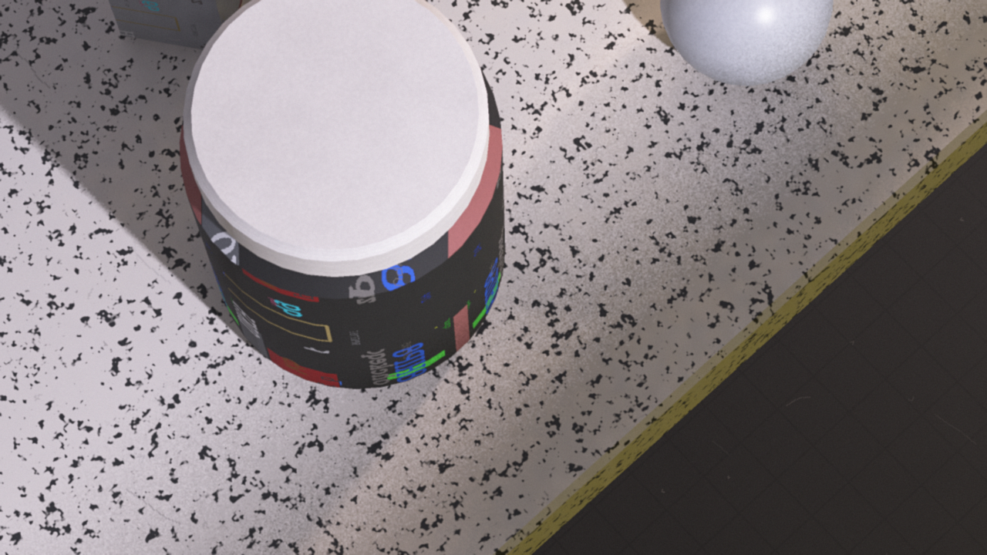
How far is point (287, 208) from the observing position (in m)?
0.62

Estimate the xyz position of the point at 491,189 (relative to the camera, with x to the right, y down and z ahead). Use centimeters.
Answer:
(0.0, -1.9, 64.0)

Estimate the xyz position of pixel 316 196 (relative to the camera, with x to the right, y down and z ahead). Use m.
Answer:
(-0.038, -0.017, 0.619)

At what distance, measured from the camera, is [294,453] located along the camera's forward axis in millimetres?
708

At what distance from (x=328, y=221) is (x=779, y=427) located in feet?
2.54

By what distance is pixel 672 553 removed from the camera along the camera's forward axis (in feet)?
4.44

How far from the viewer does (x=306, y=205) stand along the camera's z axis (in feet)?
2.03

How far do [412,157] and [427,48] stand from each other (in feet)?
0.08

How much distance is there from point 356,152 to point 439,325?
0.07 metres

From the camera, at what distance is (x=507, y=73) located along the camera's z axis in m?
0.74

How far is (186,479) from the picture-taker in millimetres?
706

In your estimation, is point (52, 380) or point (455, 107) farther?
point (52, 380)

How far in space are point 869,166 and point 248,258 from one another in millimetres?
177

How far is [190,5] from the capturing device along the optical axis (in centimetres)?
71.0

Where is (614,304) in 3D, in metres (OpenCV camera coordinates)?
(0.030, 0.007, 0.718)

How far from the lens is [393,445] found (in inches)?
27.88

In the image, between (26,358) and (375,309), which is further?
(26,358)

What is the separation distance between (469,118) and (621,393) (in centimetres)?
11.3

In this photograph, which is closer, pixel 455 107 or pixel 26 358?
pixel 455 107

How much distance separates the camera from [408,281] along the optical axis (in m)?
0.63

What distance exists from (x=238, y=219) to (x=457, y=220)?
0.162 ft
